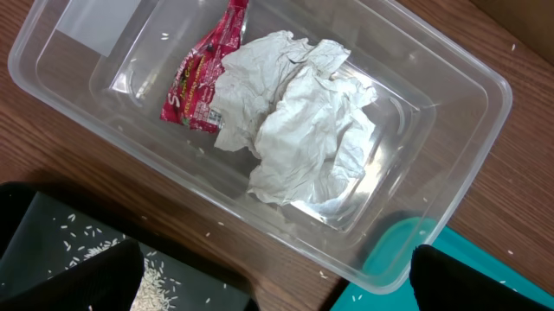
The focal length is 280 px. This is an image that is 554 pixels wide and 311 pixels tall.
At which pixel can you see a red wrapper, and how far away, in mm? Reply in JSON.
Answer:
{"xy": [204, 73], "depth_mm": 258}

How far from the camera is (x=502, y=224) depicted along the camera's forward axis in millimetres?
325

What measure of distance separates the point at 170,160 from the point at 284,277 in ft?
0.575

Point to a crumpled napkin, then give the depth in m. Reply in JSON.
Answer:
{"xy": [303, 112], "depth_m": 0.263}

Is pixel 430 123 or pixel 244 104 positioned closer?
pixel 244 104

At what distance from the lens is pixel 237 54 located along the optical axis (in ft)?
0.841

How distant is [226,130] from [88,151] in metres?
0.149

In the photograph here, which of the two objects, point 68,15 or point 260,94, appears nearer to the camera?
point 68,15

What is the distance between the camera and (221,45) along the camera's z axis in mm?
255

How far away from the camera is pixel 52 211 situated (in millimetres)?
284

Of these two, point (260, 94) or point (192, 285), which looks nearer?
point (260, 94)

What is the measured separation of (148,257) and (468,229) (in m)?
0.358

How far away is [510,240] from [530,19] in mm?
245

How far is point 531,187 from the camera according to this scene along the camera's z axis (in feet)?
1.069

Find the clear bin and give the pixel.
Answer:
(467, 79)

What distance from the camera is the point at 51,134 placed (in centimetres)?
28.5

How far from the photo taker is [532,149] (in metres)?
0.324

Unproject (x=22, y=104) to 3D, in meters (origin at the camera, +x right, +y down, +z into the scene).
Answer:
(-0.259, -0.054, 0.282)

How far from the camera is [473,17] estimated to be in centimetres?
31.2

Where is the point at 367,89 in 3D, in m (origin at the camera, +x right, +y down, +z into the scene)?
(0.088, -0.066, 0.275)
